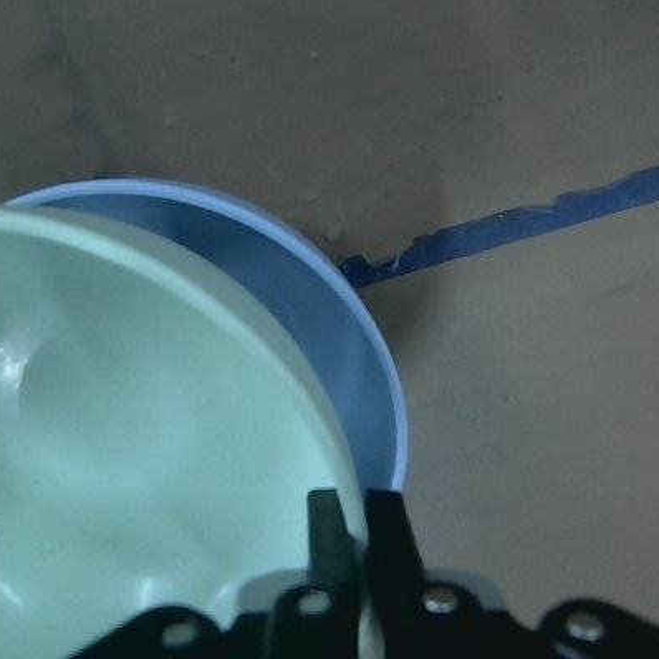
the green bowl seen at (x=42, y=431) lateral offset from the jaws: left 7.9 cm
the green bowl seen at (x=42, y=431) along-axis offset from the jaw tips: 4.1 cm
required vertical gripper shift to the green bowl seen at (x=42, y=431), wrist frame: up 1.1 cm
